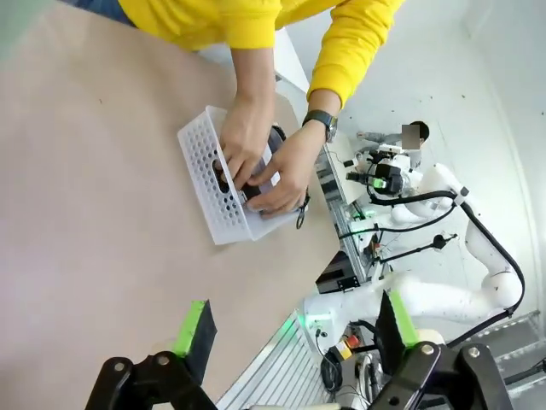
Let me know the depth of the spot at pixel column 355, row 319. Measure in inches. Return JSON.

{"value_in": 36.7}

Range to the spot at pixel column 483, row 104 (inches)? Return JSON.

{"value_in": 107.9}

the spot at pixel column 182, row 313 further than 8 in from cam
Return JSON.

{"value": true}

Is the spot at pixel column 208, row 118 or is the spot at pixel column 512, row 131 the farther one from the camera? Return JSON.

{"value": "spot at pixel column 512, row 131"}

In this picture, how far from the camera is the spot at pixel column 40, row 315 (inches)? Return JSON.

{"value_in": 8.5}

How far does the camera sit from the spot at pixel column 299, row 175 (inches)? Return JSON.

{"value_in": 19.1}

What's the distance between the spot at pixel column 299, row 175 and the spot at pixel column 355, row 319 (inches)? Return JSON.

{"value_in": 25.4}

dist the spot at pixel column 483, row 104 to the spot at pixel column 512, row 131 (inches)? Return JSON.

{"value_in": 17.7}

